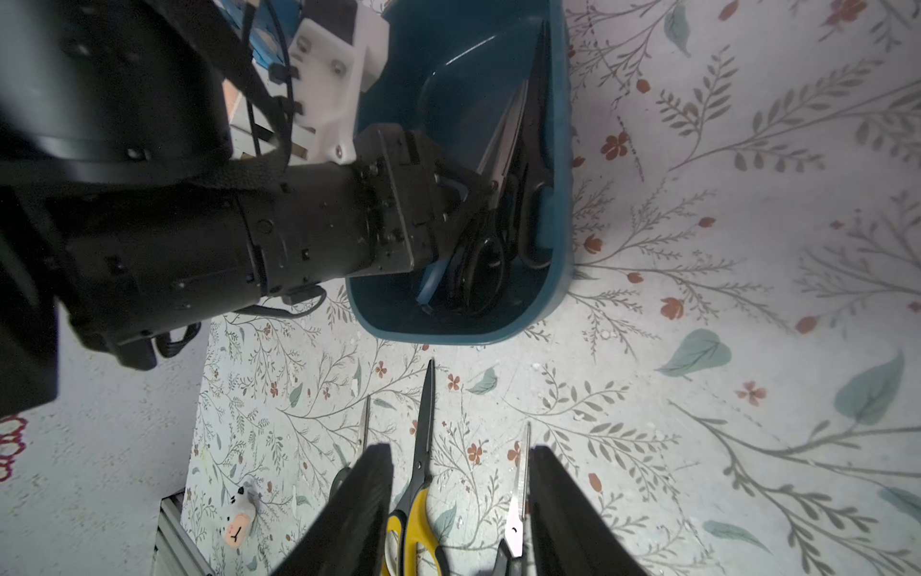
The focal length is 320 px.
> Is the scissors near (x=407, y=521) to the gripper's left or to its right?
left
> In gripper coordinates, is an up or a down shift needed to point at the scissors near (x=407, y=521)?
down
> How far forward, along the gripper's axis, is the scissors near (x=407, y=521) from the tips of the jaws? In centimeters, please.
8.6 cm
